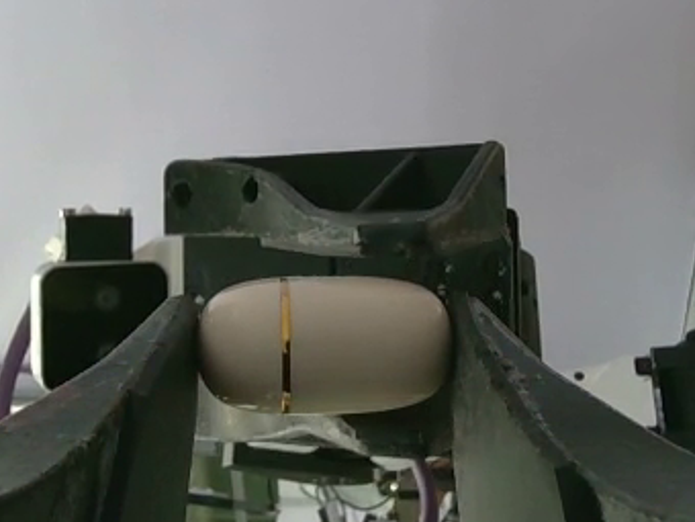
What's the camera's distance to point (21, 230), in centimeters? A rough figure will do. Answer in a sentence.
In this image, the depth of point (21, 230) is roughly 87 cm.

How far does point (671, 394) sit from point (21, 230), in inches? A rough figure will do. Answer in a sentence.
Measured point to point, point (21, 230) and point (671, 394) are 26 in apart.

